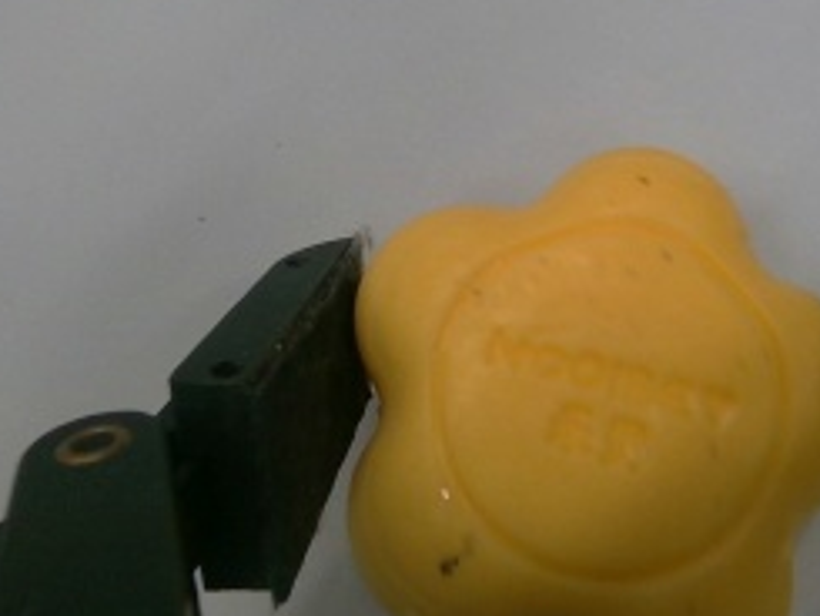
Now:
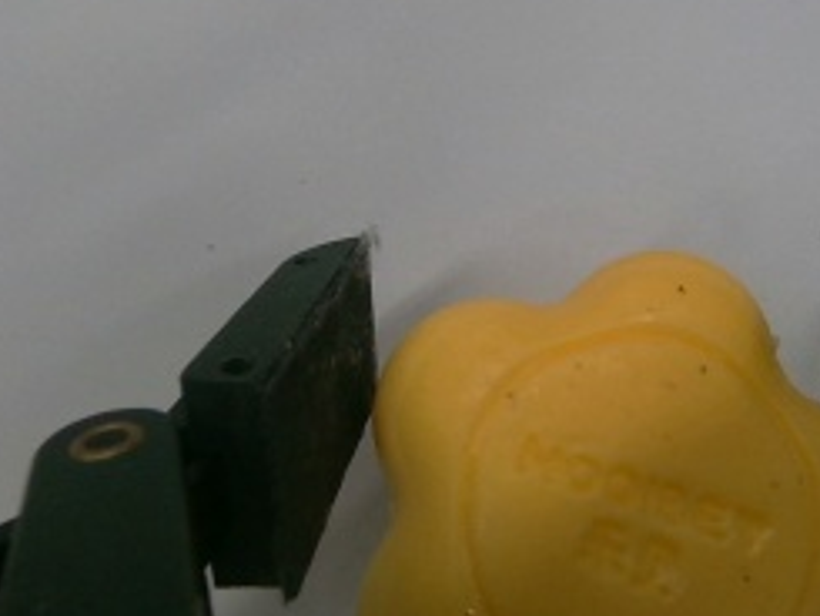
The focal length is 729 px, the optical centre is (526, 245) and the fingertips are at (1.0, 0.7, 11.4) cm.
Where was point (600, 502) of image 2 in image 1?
[567, 388]
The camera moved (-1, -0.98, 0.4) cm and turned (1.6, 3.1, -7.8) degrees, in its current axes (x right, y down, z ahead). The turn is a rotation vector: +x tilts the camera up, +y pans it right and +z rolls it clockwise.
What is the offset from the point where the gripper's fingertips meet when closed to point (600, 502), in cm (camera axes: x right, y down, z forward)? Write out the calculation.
Same point in image 1: (567, 388)
Lens distortion: small
Corrected for the turn = (567, 388) rotated by (-1.6, -3.1, 7.8) degrees = (506, 411)
Parallax in x = 506 - 600 = -94 px
Pixels from centre = 506 - 526 = -20 px
Depth = (focal length · move right - pixels from centre · move ahead) / parallax = (729 · (-1) - (-20) · 0.4) / (-94) = (-729 - (-8)) / (-94) = -721 / (-94) = 7.7 cm
Right of the camera = (x - centre x) · depth / focal length = (600 - 526) · 7.7 / 729 = 0.8 cm
Down from the camera = (y - centre y) · depth / focal length = (502 - 245) · 7.7 / 729 = 2.7 cm
From the fingertips = (right, down, depth) - fingertips = (0.8, 2.7, 7.7) - (1.0, 0.7, 11.4) = (-0.2, 2.0, -3.7) cm
Between the fingers? maybe
